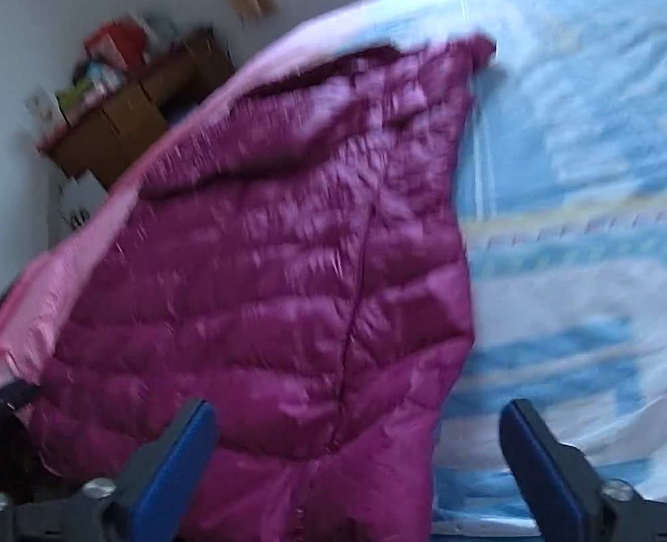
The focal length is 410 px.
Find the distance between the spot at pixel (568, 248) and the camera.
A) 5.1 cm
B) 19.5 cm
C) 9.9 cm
B
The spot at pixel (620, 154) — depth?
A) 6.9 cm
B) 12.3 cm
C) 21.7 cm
C
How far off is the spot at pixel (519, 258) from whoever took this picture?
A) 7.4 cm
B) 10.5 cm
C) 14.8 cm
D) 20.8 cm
D
